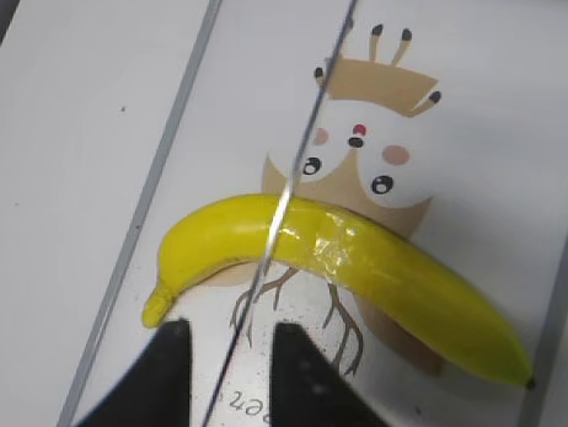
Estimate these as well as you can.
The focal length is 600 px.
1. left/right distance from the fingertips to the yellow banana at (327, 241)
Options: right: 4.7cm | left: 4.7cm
right: 4.7cm
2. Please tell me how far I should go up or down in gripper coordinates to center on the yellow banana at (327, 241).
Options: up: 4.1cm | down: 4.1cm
down: 4.1cm
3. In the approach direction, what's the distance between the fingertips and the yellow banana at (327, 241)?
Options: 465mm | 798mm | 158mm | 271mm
158mm
